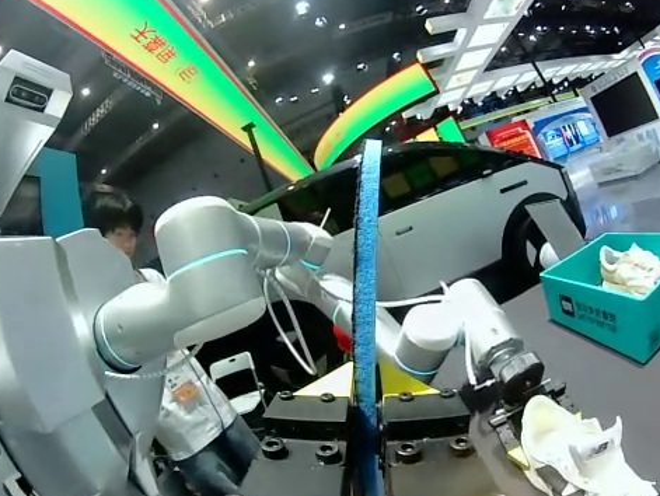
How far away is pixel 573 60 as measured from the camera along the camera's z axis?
543.7 centimetres

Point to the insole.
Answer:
(367, 257)

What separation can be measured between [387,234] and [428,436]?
2.53 meters

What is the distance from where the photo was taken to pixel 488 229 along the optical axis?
2.42m

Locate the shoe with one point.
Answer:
[585,472]

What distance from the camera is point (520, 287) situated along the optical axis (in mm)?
2391

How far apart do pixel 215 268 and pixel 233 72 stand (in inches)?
248.87

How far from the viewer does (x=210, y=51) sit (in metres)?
4.02

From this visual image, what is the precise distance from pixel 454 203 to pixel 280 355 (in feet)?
7.02

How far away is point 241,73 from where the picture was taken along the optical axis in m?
5.41

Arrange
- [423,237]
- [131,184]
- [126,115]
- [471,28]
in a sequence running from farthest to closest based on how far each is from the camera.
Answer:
[131,184] → [471,28] → [126,115] → [423,237]

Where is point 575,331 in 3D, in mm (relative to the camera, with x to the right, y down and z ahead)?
(587, 201, 515)

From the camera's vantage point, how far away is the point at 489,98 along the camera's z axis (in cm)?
680.9

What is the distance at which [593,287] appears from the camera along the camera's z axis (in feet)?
1.34

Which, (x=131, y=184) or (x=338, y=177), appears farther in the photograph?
(x=131, y=184)

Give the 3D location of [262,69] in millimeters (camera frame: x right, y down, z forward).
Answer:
(-1562, -3877, 5531)

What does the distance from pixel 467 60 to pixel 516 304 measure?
26.300 feet

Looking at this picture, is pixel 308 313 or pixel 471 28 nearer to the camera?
pixel 308 313

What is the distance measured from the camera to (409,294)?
8.310 feet
